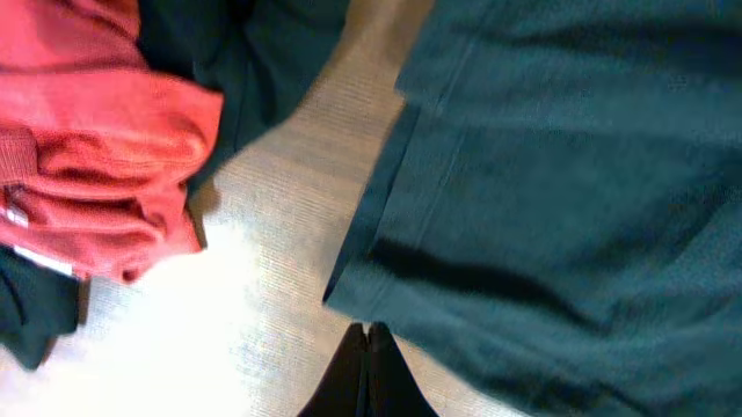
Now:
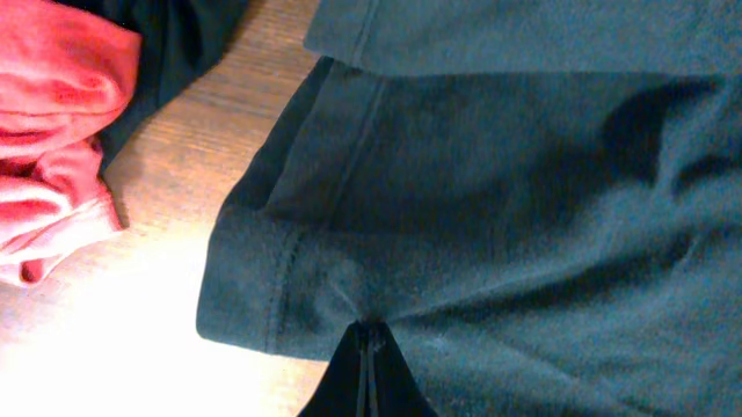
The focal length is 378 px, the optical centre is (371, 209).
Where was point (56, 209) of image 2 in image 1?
[152, 237]
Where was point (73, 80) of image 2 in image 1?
[167, 137]
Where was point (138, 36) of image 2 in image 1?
[220, 98]
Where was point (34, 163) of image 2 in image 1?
[132, 199]
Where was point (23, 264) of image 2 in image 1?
[124, 270]
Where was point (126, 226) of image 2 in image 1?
[205, 246]
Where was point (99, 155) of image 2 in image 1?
[184, 192]
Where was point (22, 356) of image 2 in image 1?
[124, 332]
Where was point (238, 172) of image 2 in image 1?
[303, 215]
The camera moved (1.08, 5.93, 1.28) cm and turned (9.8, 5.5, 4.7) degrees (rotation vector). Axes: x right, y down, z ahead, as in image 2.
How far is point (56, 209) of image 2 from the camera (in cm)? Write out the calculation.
In image 1: (152, 237)
Lens distortion: small
Without the rotation = (152, 237) rotated by (-9.8, -5.5, -4.7) degrees = (98, 329)
Parallax in y = 329 - 209 = 120 px
Pixels from centre = 329 - 209 = 120 px
Depth = (focal length × move down - pixels from centre × move ahead) / parallax = (378 × 5.93 - 120 × 1.28) / 120 = (2241.54 - 153.6) / 120 = 2087.94 / 120 = 17.4 cm
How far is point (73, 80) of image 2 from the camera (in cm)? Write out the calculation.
In image 1: (167, 137)
Lens distortion: small
Without the rotation = (167, 137) rotated by (-9.8, -5.5, -4.7) degrees = (118, 219)
Parallax in y = 219 - 80 = 139 px
Pixels from centre = 219 - 209 = 10 px
Depth = (focal length × move down - pixels from centre × move ahead) / parallax = (378 × 5.93 - 10 × 1.28) / 139 = (2241.54 - 12.8) / 139 = 2228.74 / 139 = 16.0 cm
